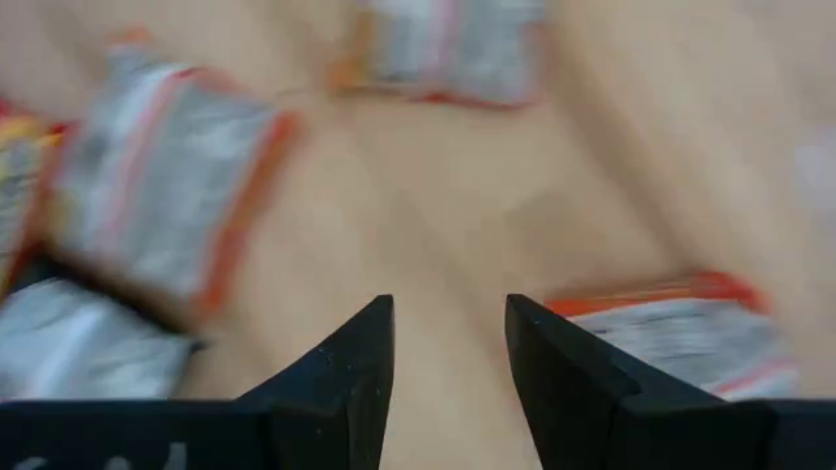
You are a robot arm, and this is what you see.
- I need the approach-axis distance from the fingertips to the packet at (436, 50). Use a full sentence.
- Along the gripper's pointing direction, the packet at (436, 50) lies ahead of the fingertips by 6.4in.
- how much up/down does the arm need to go, in the gripper frame, to face the packet at (436, 50) straight on
Use a full sentence.
- In the wrist view, the vertical jog that puts the tool tip in line with the packet at (436, 50) is 2.8in up.
